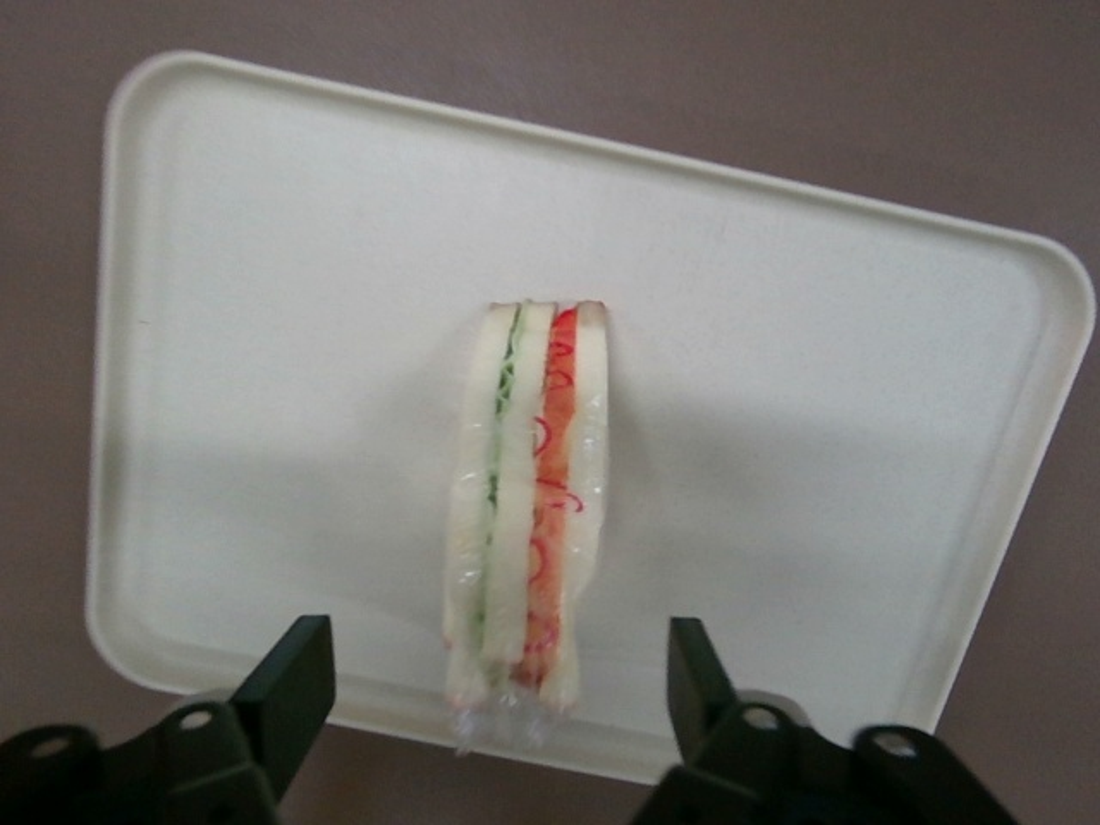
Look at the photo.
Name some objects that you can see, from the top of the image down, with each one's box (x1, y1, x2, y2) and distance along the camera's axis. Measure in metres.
1. white tray: [88, 53, 1093, 780]; 0.272 m
2. wrapped sandwich: [443, 301, 607, 744]; 0.209 m

